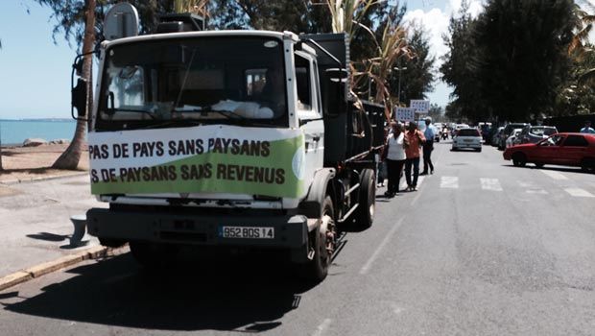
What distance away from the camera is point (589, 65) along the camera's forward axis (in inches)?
2162

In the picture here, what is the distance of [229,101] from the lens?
5125 mm

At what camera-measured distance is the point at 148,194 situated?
5195 millimetres

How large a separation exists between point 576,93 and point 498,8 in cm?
1486

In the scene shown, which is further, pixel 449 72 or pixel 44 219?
pixel 449 72

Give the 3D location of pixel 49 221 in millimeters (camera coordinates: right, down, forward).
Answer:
(-3974, 853, 8852)

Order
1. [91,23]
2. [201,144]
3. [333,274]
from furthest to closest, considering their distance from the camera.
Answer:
[91,23] > [333,274] > [201,144]

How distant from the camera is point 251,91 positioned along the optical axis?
5.11 meters

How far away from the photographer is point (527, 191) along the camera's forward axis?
1448 centimetres

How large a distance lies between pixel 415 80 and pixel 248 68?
2113 inches

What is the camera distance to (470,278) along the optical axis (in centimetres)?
614

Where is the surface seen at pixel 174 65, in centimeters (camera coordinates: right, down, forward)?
(-118, -98, 529)

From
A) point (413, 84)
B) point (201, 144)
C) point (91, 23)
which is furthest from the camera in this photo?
point (413, 84)

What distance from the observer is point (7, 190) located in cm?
1138

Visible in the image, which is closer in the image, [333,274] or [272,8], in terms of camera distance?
[333,274]

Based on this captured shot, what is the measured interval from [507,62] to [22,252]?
45.9m

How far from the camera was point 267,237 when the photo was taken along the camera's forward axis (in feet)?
15.9

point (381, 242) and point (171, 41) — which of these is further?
point (381, 242)

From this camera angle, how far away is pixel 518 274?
6.35 m

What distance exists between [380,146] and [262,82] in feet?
21.0

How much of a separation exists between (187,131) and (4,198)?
7389 mm

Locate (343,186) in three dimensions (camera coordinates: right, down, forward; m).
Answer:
(0.60, 0.25, 7.28)

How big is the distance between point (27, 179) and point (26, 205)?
11.0 ft
